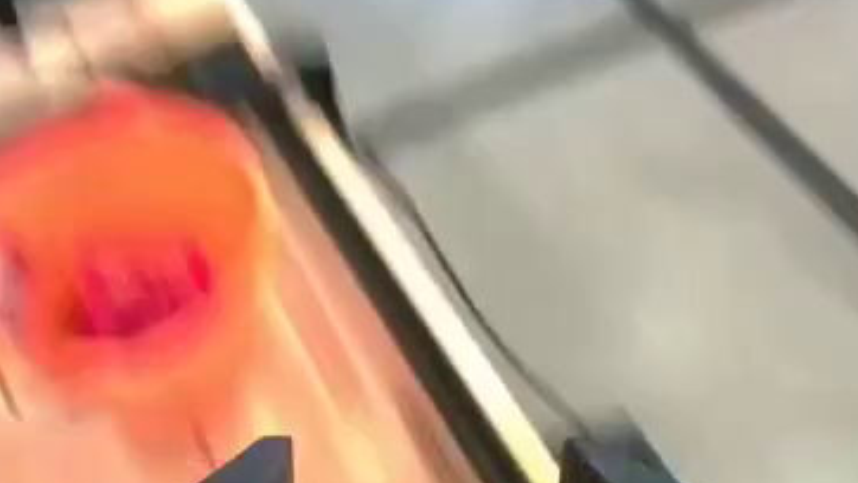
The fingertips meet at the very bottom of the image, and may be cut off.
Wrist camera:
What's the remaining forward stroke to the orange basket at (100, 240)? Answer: Around 14.7 in.
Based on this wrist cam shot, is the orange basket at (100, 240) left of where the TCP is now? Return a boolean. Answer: True
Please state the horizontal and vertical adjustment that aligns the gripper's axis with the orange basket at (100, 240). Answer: 7.1 in to the left, 1.9 in down.
